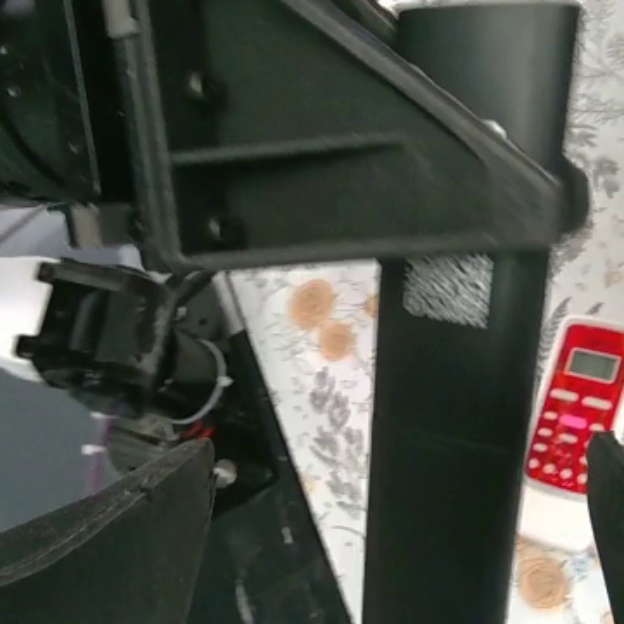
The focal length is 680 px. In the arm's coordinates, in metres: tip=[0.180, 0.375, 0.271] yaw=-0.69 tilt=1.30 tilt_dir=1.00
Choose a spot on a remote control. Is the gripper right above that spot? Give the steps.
Remote control: at (458, 450)
Going straight down, the gripper lands at: (410, 462)
Offset right in the picture ≈ 0.012 m
Offset up in the picture ≈ 0.002 m
Picture right, in the arm's axes = (cos(yaw), sin(yaw)) = (cos(-0.69), sin(-0.69)) = (0.771, -0.637)
Picture up, in the arm's axes = (-sin(yaw), cos(yaw)) = (0.637, 0.771)
Move = offset right · picture right + offset up · picture up = 0.012 · (0.771, -0.637) + 0.002 · (0.637, 0.771) = (0.011, -0.006) m
Goal = tip + move = (0.180, 0.375) + (0.011, -0.006) = (0.191, 0.369) m
Distance to move = √(0.011² + (-0.006)²) = 0.013 m
Lined up (within 0.02 m)? 0.013 < 0.02, so yes
